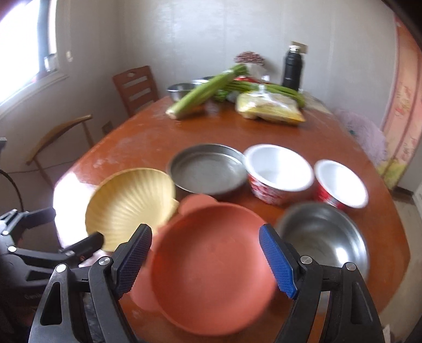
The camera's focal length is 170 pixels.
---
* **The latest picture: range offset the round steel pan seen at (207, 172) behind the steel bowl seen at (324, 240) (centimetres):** 11.7
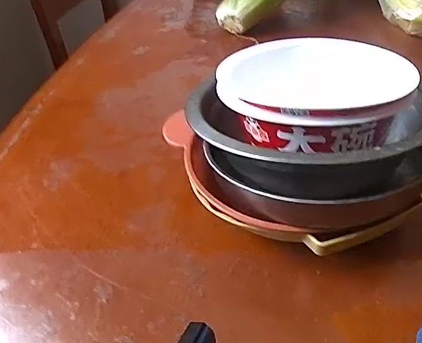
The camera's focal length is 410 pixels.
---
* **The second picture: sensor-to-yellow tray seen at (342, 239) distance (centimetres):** 18.8
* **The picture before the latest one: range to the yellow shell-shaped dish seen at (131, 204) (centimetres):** 23.6
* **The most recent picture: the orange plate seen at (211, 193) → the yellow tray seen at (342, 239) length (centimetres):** 7.1
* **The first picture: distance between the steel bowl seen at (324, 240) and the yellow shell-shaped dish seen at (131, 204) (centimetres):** 29.3
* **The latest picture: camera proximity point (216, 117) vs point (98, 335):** point (98, 335)
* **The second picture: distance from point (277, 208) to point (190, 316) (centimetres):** 7.0
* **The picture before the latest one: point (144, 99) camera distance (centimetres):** 115.4
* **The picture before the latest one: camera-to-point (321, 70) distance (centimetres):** 86.6
